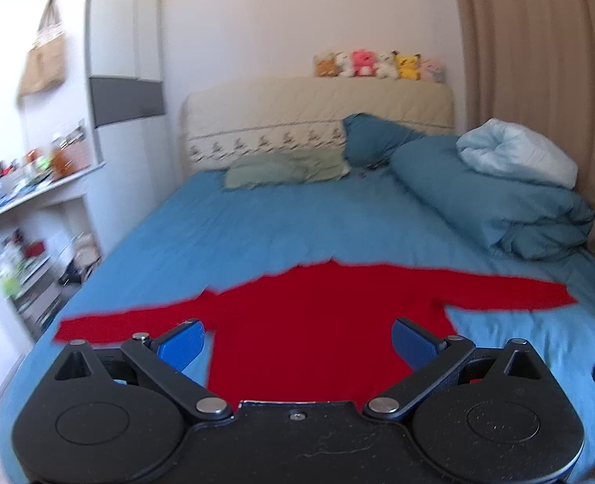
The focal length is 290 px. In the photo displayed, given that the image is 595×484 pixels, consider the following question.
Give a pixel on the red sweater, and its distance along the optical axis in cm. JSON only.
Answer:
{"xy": [325, 320], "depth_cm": 54.8}

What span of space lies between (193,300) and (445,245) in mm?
681

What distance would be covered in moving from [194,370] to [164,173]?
157.8 centimetres

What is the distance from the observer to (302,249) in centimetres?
81.9

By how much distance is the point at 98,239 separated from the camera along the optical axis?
101.6 cm

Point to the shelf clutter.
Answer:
(25, 171)

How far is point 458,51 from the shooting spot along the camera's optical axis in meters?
1.521

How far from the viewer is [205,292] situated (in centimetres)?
65.7

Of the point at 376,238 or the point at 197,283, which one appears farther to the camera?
the point at 376,238

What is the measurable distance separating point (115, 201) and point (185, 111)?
919 millimetres

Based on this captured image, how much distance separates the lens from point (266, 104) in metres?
1.657

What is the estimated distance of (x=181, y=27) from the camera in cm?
150.8

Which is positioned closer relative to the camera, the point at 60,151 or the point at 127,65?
the point at 60,151

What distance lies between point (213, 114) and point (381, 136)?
3.411 ft

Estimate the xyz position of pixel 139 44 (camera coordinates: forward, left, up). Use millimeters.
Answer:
(1261, 937, 1197)

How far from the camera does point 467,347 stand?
83mm

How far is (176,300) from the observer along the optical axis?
2.085 ft

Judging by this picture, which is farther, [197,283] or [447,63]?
[447,63]

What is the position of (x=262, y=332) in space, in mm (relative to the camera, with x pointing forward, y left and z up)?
(531, 67, -170)
